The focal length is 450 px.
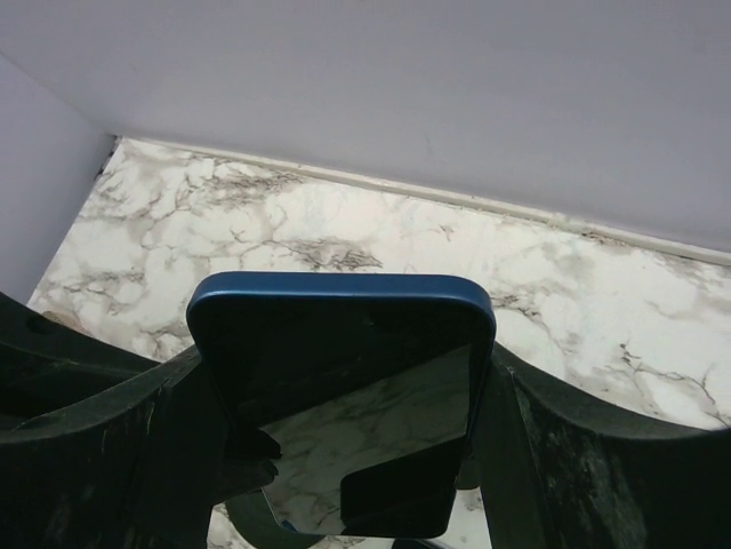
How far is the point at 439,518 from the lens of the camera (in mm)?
166

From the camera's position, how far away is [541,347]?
13.69 inches

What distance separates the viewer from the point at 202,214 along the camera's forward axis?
516 mm

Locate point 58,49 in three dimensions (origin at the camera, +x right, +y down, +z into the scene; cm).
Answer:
(-32.6, -23.9, 46.7)

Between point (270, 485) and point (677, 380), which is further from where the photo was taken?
point (677, 380)

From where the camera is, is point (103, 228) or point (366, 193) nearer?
point (366, 193)

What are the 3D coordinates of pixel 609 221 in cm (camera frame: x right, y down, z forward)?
(19.6, -4.5, 36.2)

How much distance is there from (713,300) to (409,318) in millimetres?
326

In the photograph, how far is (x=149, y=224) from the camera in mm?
539

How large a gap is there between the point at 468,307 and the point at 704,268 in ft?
1.069

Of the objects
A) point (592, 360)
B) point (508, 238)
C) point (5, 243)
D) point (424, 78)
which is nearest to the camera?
point (424, 78)

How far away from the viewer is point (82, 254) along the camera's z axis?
1.843 feet

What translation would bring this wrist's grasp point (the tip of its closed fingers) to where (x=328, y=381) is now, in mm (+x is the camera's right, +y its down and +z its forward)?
(-4, 7, -34)

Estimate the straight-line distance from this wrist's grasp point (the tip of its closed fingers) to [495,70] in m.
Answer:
0.202

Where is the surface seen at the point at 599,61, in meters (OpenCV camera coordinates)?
(0.121, -0.113, 0.233)

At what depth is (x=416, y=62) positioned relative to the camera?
28.7cm

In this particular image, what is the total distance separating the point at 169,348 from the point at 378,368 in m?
0.417

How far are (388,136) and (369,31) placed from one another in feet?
0.366

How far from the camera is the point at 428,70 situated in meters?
0.289

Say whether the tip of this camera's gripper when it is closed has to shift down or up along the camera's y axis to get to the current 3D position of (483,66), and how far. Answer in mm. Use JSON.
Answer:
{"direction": "up", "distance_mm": 146}

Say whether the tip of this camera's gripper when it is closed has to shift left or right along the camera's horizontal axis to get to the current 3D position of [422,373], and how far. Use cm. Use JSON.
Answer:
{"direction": "right", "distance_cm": 1.9}

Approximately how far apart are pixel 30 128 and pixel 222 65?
35.5 cm

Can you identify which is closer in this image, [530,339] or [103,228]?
[530,339]

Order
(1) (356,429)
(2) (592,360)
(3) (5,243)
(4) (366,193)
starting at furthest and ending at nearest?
1. (3) (5,243)
2. (4) (366,193)
3. (2) (592,360)
4. (1) (356,429)

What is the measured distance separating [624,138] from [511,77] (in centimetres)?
8.2

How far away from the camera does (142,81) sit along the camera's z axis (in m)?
0.465

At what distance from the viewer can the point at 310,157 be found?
0.477 meters
